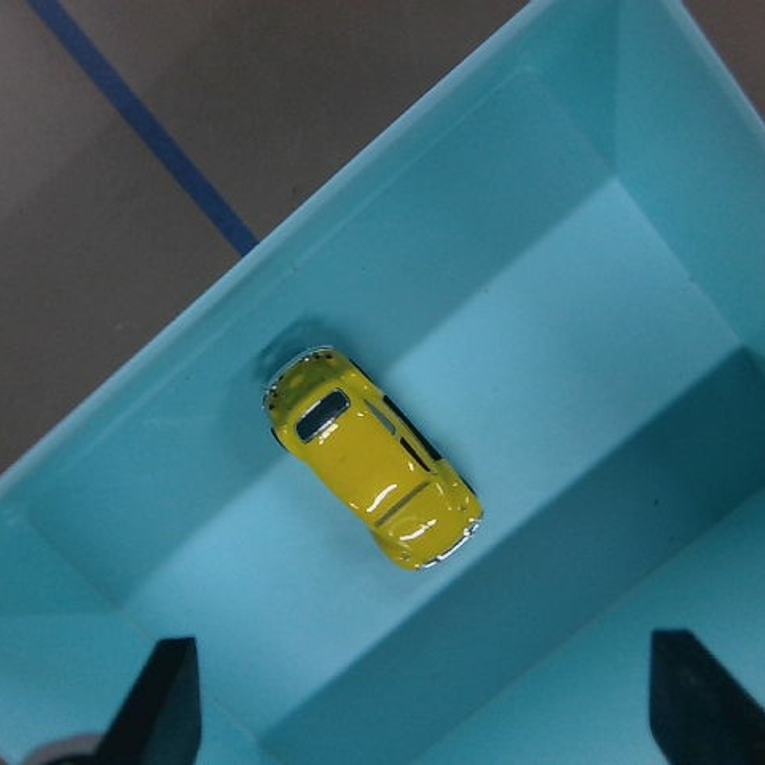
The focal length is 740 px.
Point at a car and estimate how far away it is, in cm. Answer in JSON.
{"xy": [335, 421], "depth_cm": 30.0}
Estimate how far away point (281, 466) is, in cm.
33.8
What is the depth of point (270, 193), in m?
0.32
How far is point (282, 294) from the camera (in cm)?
32.2
